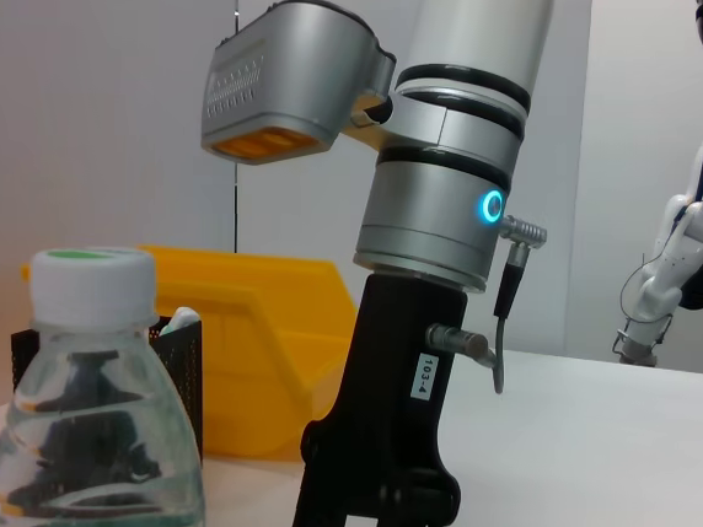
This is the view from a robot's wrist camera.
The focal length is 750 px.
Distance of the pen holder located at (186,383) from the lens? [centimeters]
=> approximately 41.5 centimeters
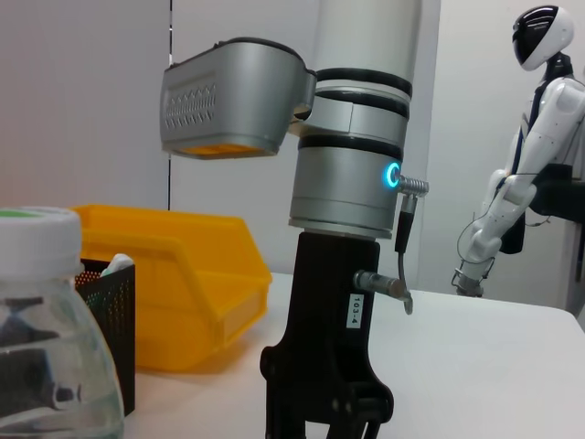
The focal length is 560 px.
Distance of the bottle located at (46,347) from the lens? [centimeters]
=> approximately 17.1 centimeters
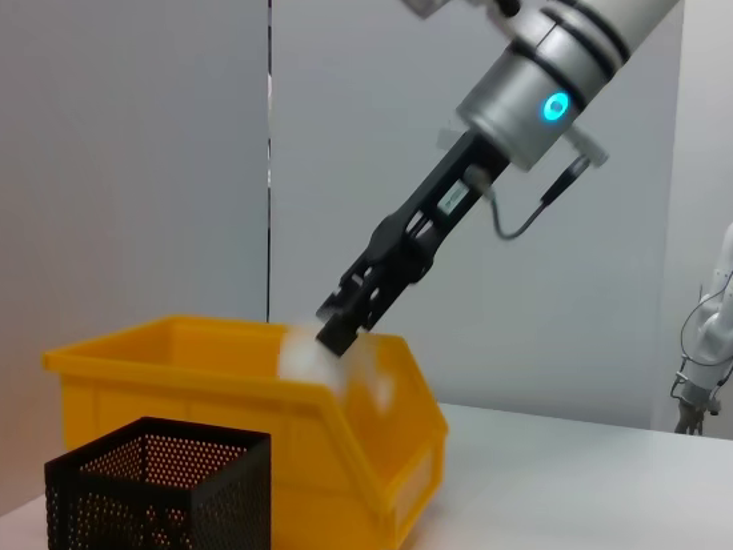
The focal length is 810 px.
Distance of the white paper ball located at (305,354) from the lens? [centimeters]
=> approximately 49.2 centimeters
